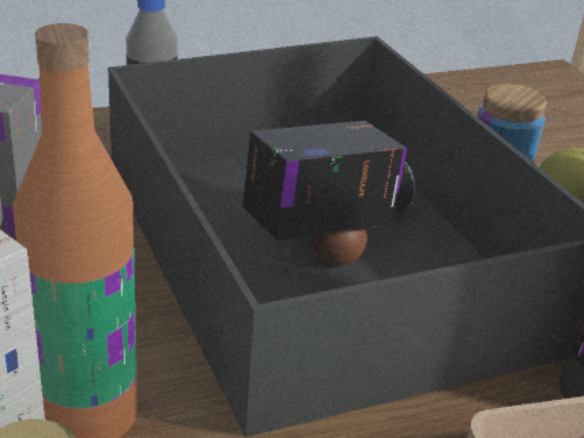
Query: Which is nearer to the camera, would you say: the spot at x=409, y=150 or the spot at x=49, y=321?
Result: spot at x=49, y=321
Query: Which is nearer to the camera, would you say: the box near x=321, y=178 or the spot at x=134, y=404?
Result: spot at x=134, y=404
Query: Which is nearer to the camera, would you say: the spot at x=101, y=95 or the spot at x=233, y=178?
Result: spot at x=233, y=178
